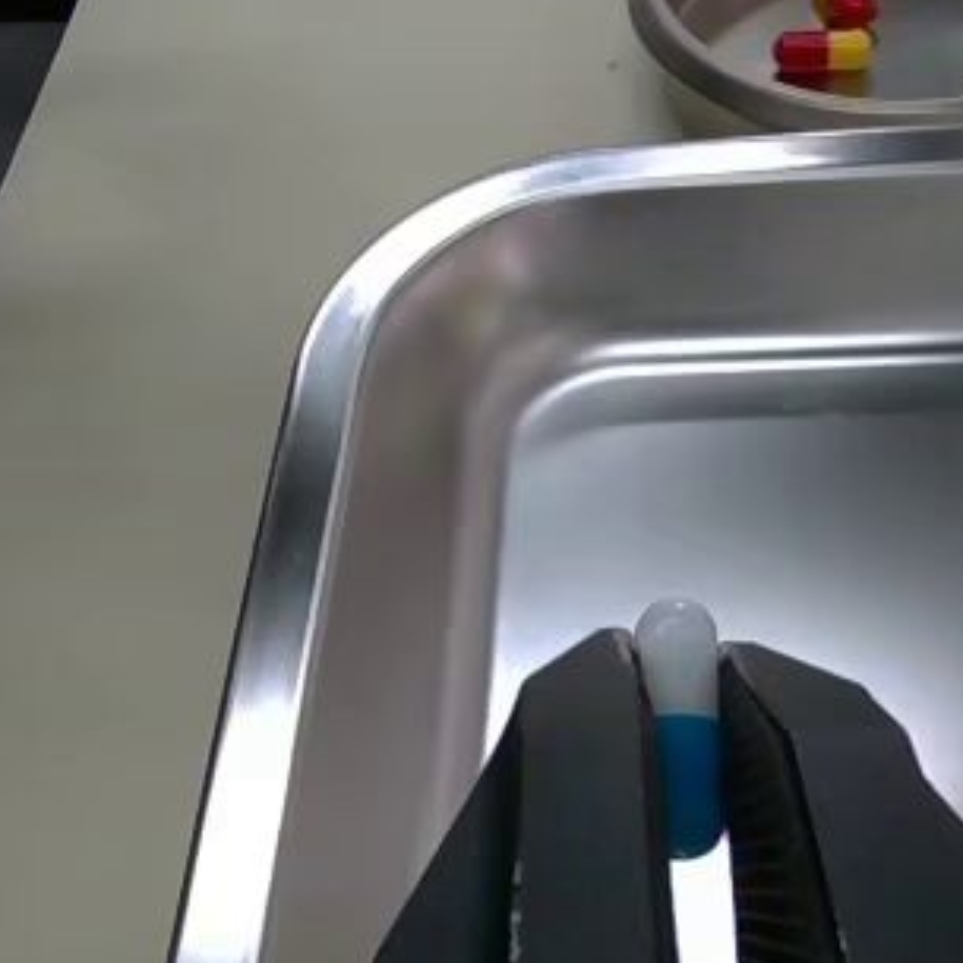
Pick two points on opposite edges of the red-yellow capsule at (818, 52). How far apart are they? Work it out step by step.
Actual size ≈ 1.8 cm
Edge pixels: (775, 52), (873, 52)
Size in pixels = 873 - 775 = 98 px
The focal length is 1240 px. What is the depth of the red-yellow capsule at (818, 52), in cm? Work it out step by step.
Depth = focal length · actual size / size in pixels = 1240 · 1.8 / 98 = 22.8 cm
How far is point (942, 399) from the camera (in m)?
0.201
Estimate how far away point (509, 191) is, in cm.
19.6
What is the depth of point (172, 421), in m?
0.214
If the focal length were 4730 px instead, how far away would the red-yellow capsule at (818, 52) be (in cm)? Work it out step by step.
Depth = focal length · actual size / size in pixels = 4730 · 1.8 / 98 = 86.9 cm
